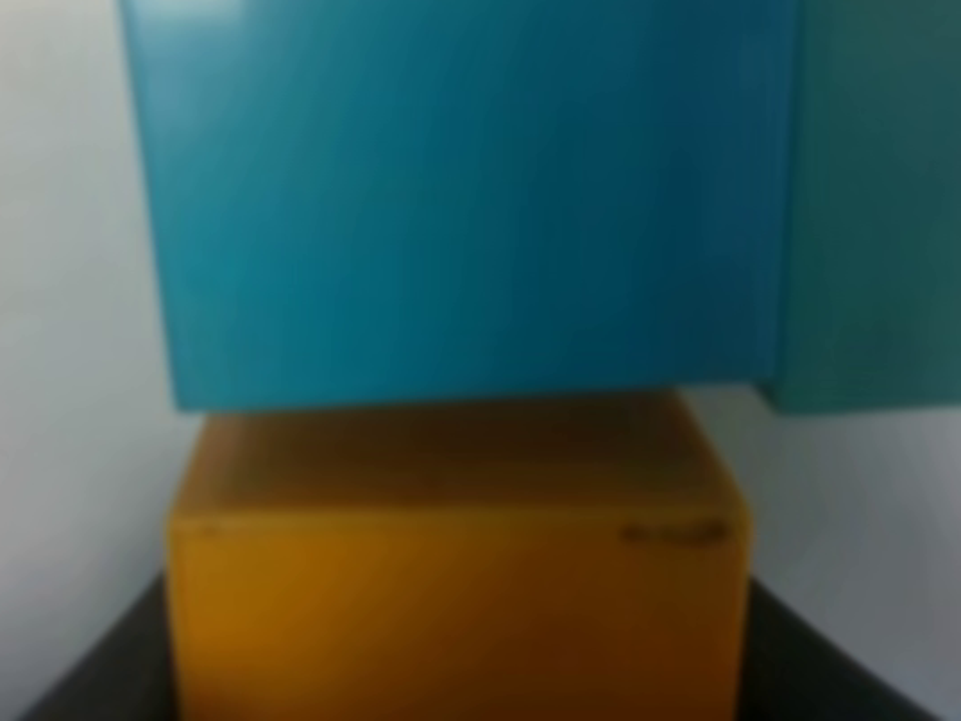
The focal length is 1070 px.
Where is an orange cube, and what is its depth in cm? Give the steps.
Pixel: (534, 559)
Endpoints: (169, 557), (747, 557)
Apparent span = 747 - 169 = 578 px
True span ≈ 4.3 cm
Distance = focal length · true span / apparent span = 1070 · 4.3 / 578 = 8.0 cm
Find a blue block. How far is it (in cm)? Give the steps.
Pixel: (466, 104)
Endpoints: (142, 135), (786, 135)
Apparent span = 786 - 142 = 644 px
True span ≈ 4.1 cm
Distance = focal length · true span / apparent span = 1070 · 4.1 / 644 = 6.8 cm
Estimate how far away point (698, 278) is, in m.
0.072
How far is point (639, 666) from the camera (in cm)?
8.4
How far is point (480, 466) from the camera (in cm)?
8.5
